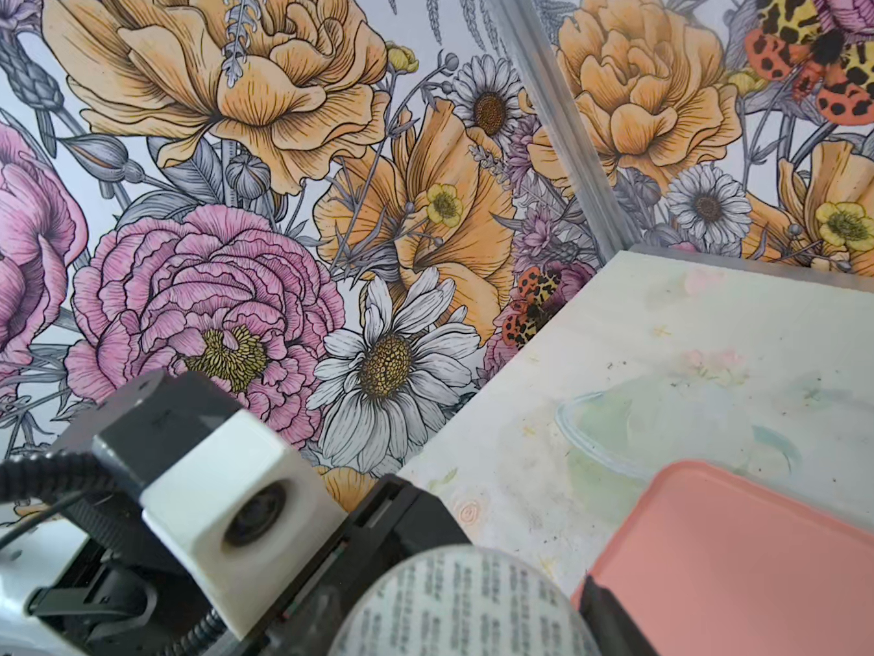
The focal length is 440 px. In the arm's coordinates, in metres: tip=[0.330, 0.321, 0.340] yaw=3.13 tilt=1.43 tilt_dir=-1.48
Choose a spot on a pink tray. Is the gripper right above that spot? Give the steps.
Pink tray: at (808, 627)
Where the gripper would land: (468, 606)
Gap right in the picture ~ 0.074 m
Gap up in the picture ~ 0.102 m (as if seen from straight overhead; perspective puts the point's pixel below the landing spot)
Picture right, in the arm's axes = (cos(yaw), sin(yaw)) = (cos(3.13), sin(3.13)) = (-1.000, 0.012)
Picture up, in the arm's axes = (-sin(yaw), cos(yaw)) = (-0.012, -1.000)
Move = gap right * picture right + gap up * picture up = 0.074 * (-1.000, 0.012) + 0.102 * (-0.012, -1.000) = (-0.075, -0.101) m
Goal = tip + move = (0.330, 0.321) + (-0.075, -0.101) = (0.255, 0.220) m
Distance to move = sqrt((-0.075)**2 + (-0.101)**2) = 0.126 m
Lined up (within 0.02 m)? 0.126 >= 0.02, so no
